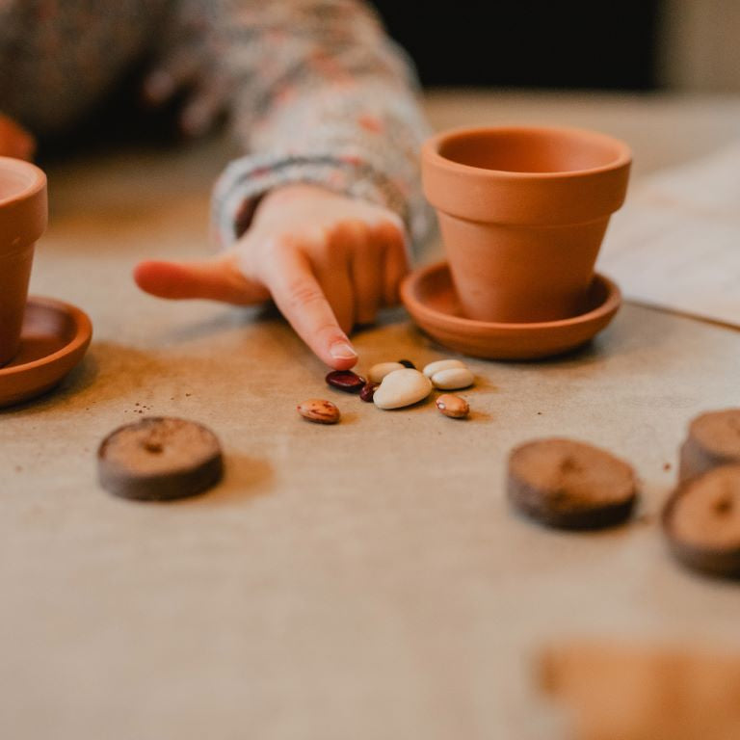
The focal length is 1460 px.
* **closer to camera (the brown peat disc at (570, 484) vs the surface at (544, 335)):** the brown peat disc at (570, 484)
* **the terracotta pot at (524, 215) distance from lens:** 53 centimeters
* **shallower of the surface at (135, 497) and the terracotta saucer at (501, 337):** the surface at (135, 497)
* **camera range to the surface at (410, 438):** 51 centimeters
